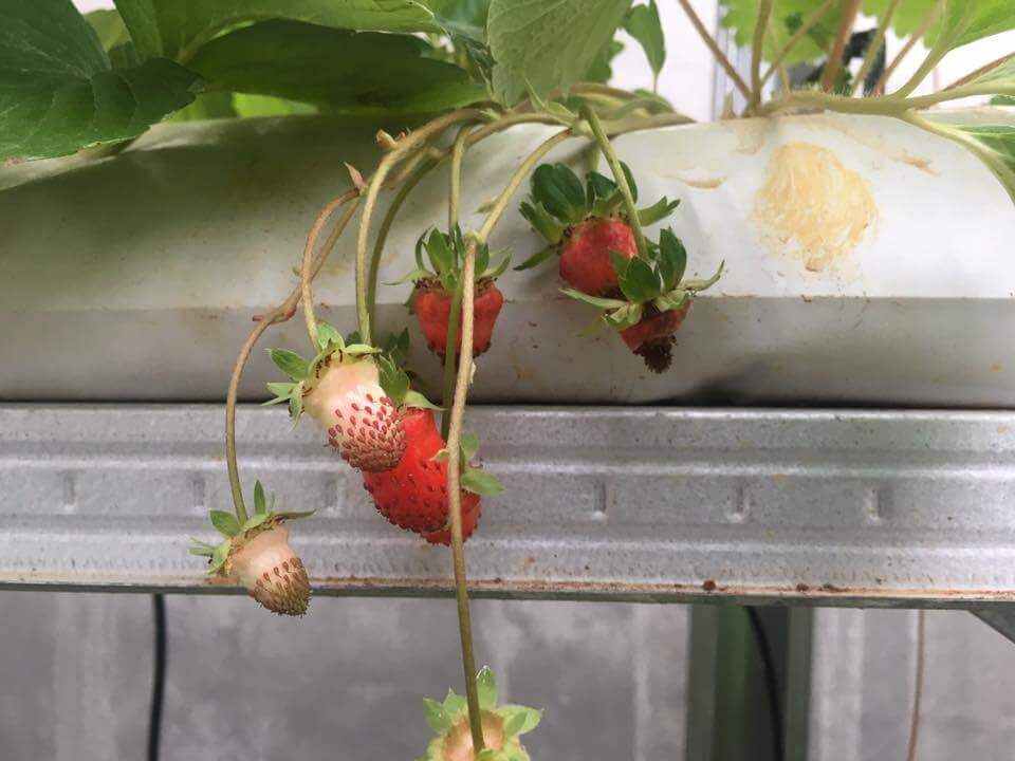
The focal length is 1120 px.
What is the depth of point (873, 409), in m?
0.353
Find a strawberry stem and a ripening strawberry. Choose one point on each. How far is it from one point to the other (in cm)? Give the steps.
Strawberry stem: at (263, 327), depth ~ 31.0 cm
Ripening strawberry: at (584, 225), depth ~ 33.7 cm
Gap in the image plane ~ 9.6 cm
Depth gap = 33.7 - 31.0 = 2.7 cm
Total distance = sqrt(gap in the image plane**2 + depth gap**2) = sqrt(9.6**2 + 2.7**2) = 10.0 cm
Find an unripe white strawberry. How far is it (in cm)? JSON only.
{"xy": [356, 412], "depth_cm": 27.3}
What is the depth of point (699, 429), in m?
0.343
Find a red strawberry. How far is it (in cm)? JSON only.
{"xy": [420, 485], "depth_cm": 30.4}
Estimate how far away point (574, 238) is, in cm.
33.6
